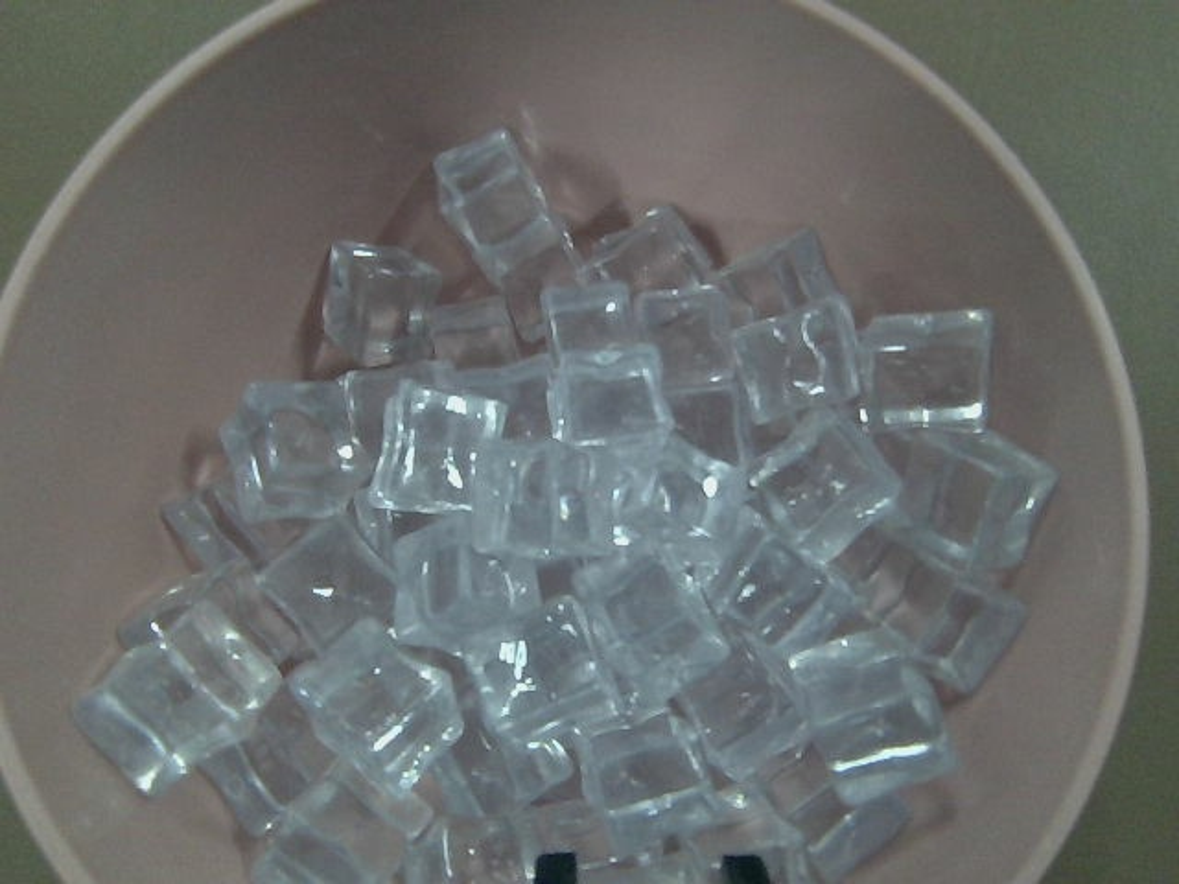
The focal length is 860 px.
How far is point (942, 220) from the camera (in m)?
0.174
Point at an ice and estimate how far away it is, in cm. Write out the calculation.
Location: (378, 299)
Edge pixels: (325, 298), (426, 311)
Apparent span = √((426 - 325)² + (311 - 298)²) = 102 px
Physical span ≈ 2.3 cm
Distance = focal length × physical span / apparent span = 860 × 2.3 / 102 = 19.4 cm
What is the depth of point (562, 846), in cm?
16.6
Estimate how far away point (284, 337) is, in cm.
19.3
